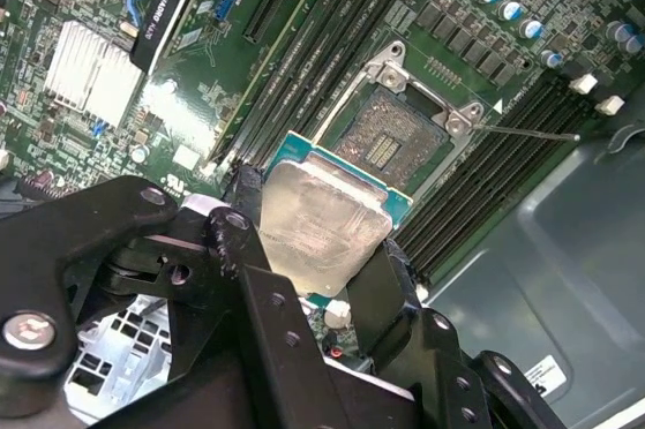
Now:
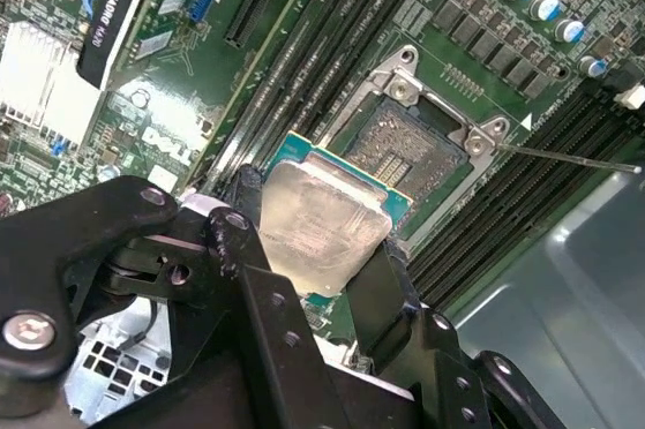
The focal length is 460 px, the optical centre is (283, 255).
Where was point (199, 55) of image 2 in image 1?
[220, 50]
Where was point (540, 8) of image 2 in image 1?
[505, 10]
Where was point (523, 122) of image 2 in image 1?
[495, 107]
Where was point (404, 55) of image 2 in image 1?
[393, 50]
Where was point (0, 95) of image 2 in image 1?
[50, 83]
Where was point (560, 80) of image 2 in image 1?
[525, 70]
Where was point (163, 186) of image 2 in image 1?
[185, 165]
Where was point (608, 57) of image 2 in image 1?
[564, 51]
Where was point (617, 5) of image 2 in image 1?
[569, 7]
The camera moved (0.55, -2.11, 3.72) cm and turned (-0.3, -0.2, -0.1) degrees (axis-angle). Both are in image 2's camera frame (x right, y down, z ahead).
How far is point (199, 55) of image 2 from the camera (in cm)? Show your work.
In image 1: (220, 50)
Lens distortion: small
Corrected for the turn = (220, 50) rotated by (0.3, 0.2, 0.1) degrees = (222, 47)
Disparity in x = 222 − 199 = 23 px
Pixels from centre = 222 − 283 = -61 px
Depth = (focal length × move right − pixels from centre × move ahead) ÷ disparity = (460 × 0.55 − (-61) × 3.72) ÷ 23 = (253 − (-226.92)) ÷ 23 = 479.92 ÷ 23 = 20.9 cm
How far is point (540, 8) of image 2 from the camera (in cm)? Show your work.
In image 1: (505, 10)
Lens distortion: small
Corrected for the turn = (505, 10) rotated by (0.3, 0.2, 0.1) degrees = (508, 7)
Disparity in x = 508 − 540 = -32 px
Pixels from centre = 508 − 283 = 225 px
Depth = (focal length × move right − pixels from centre × move ahead) ÷ disparity = (460 × 0.55 − 225 × 3.72) ÷ (-32) = (253 − 837) ÷ (-32) = -584 ÷ (-32) = 18.2 cm
